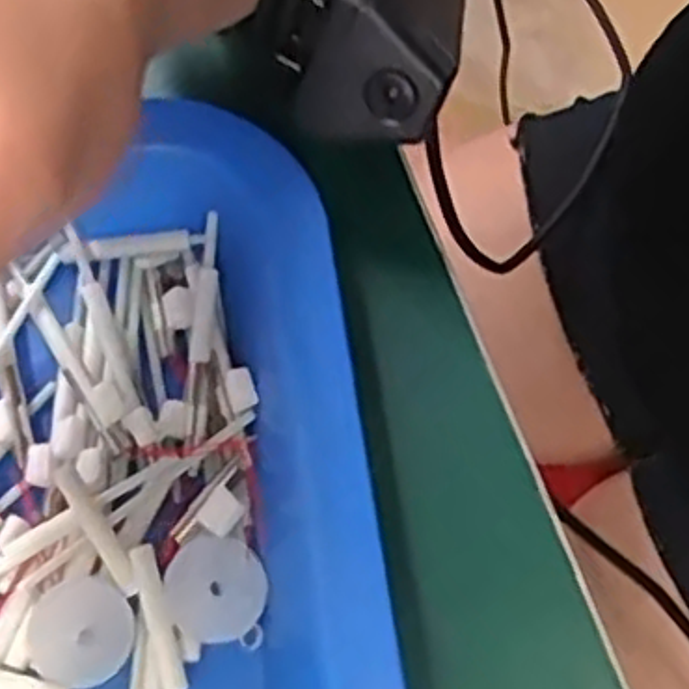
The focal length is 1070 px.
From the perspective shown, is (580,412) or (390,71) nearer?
(390,71)

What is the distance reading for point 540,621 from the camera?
0.245 m

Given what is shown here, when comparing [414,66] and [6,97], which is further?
[414,66]

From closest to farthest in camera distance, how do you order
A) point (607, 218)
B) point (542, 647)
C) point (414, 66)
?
1. point (414, 66)
2. point (542, 647)
3. point (607, 218)

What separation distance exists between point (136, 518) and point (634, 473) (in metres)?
0.334

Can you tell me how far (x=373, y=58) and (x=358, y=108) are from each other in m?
0.011

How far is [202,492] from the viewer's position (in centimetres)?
23.0

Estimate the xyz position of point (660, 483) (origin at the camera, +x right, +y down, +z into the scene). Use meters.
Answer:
(0.146, 0.064, 0.504)

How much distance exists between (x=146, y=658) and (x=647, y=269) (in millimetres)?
290

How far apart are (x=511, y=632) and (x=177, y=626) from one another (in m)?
0.076

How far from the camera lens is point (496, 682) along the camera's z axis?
0.242 meters

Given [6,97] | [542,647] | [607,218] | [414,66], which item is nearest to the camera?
[6,97]

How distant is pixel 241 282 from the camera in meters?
0.242

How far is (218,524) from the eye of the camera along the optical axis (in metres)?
0.226

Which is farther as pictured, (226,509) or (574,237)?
(574,237)

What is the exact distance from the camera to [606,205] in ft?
1.541

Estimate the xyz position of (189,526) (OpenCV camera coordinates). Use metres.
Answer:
(-0.033, 0.038, 0.227)

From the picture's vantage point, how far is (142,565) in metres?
0.221

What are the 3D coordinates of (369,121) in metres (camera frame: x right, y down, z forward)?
(0.005, -0.048, 0.228)

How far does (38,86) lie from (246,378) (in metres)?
0.107

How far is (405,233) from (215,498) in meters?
0.078

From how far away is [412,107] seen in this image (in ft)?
0.741

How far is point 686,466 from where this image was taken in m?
0.485
